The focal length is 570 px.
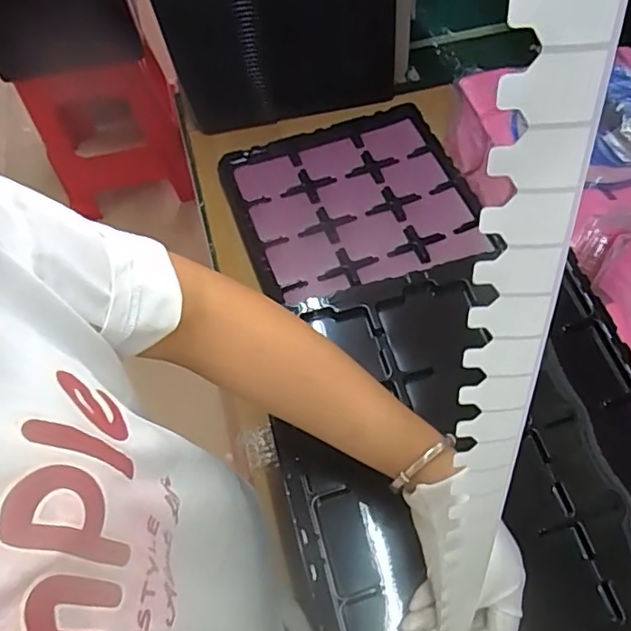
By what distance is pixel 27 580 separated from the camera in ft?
0.747

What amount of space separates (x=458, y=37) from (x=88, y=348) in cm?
94.4

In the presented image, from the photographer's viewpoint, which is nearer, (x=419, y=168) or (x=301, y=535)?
(x=301, y=535)

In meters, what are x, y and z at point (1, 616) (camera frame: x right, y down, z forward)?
(-0.110, 0.108, 0.218)

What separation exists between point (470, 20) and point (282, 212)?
1.662ft

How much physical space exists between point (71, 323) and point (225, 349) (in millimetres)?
114

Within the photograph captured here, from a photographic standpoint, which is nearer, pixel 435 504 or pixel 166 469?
pixel 166 469

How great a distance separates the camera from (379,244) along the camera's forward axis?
31.20 inches

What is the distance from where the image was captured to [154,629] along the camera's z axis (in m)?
0.288

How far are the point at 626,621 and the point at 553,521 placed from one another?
85 mm

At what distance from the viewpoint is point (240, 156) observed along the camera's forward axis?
898mm

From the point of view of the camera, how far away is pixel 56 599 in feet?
0.780

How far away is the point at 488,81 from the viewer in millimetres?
740

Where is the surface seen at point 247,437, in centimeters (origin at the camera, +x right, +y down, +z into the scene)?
(-7.5, 14.4, 68.2)

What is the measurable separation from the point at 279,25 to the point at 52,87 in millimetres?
771

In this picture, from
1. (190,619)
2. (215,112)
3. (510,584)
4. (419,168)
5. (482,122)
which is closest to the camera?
(190,619)

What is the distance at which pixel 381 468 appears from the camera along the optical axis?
0.420 meters

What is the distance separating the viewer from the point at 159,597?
0.295m

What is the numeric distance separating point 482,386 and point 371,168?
606 millimetres

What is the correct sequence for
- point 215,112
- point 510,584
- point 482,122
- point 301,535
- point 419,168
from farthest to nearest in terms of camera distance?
point 215,112
point 419,168
point 482,122
point 301,535
point 510,584

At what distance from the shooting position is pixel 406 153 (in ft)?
2.863

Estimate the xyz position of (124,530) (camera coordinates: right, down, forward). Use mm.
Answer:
(-86, 100, 277)
